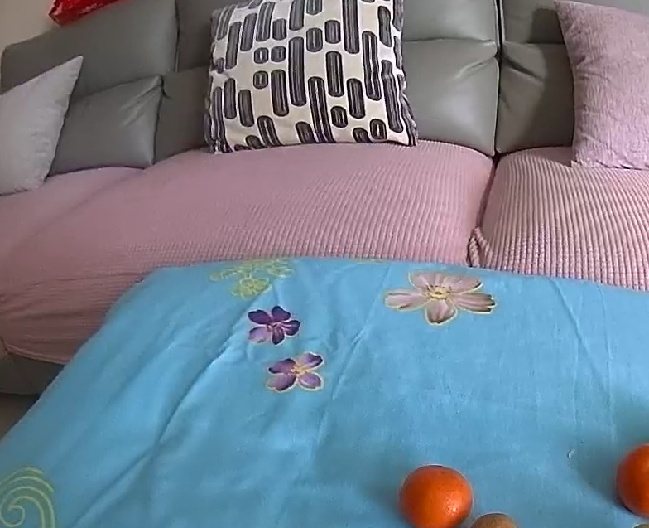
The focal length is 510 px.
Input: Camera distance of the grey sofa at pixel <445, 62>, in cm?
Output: 95.4 cm.
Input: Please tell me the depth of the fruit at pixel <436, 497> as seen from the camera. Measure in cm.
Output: 21.5 cm.
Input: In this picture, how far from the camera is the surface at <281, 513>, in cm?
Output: 23.8 cm.
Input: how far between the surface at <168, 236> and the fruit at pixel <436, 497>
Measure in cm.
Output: 52.7 cm.
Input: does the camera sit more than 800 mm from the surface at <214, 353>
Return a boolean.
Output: False
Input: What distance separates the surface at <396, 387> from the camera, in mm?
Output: 317 mm.
